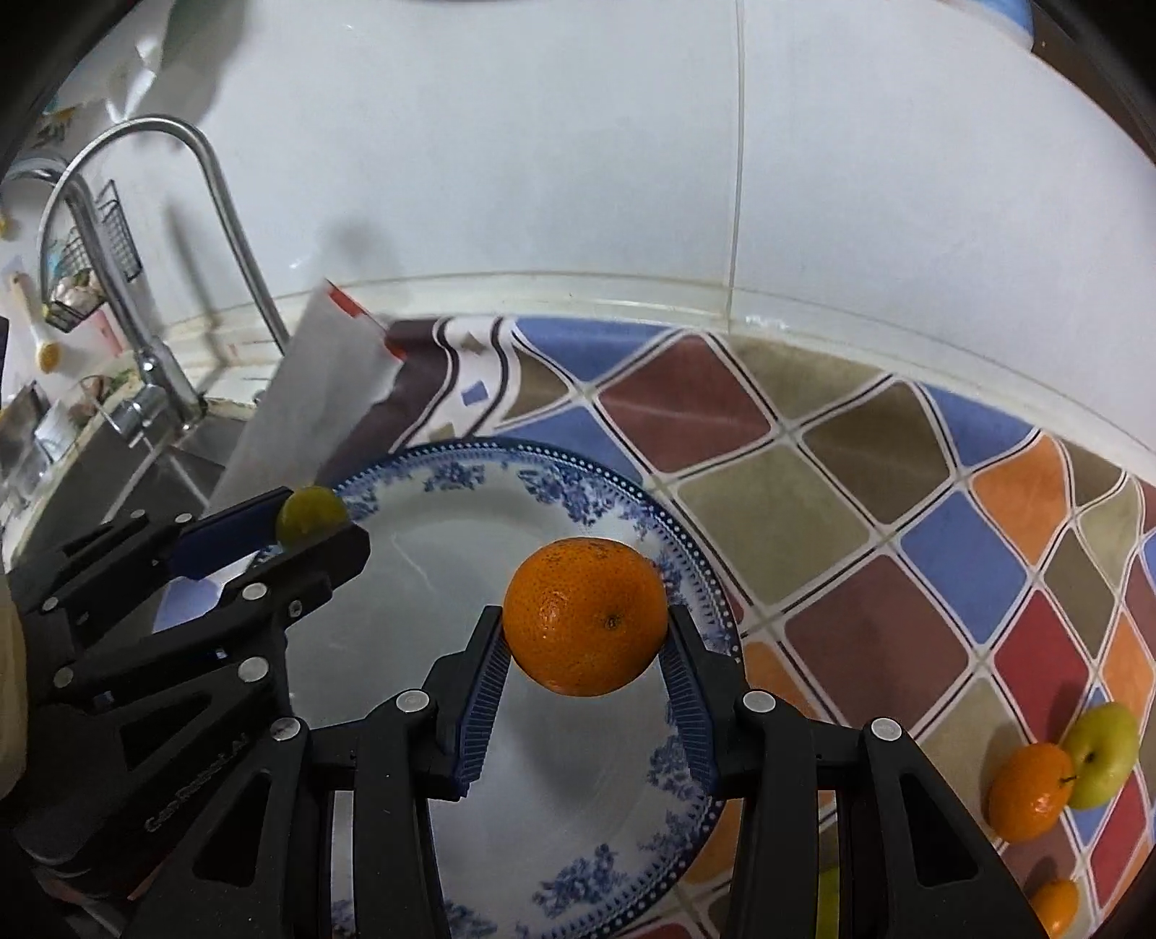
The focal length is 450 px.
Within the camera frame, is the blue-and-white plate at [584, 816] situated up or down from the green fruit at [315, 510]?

down

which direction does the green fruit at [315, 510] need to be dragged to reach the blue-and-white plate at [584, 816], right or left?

right

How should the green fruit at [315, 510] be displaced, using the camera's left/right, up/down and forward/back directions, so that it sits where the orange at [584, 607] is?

right: 92 millimetres / down: 20 millimetres / back: 38 millimetres

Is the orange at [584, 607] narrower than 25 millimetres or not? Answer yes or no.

no

